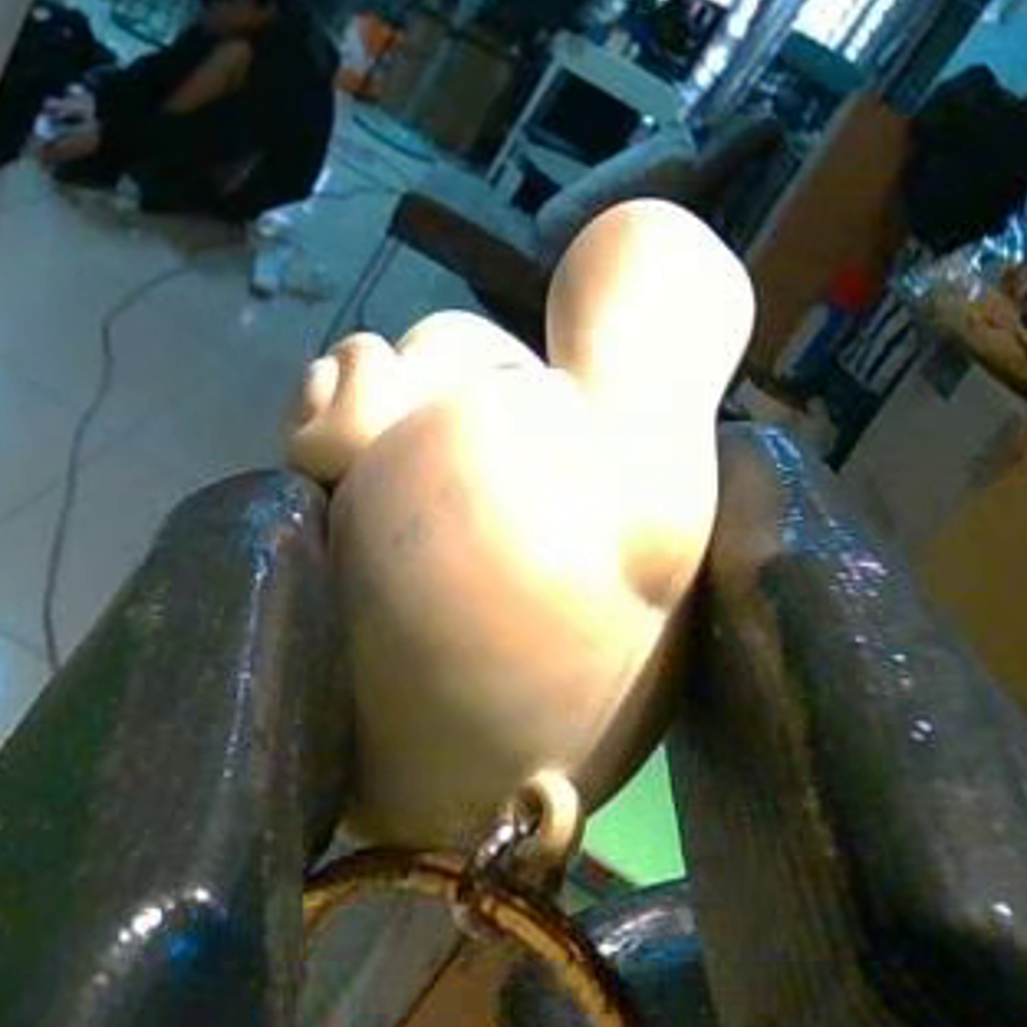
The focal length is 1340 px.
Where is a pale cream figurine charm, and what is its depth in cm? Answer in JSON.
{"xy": [521, 515], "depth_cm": 8.1}
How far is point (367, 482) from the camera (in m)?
0.09
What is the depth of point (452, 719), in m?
0.08
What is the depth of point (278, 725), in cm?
6.7
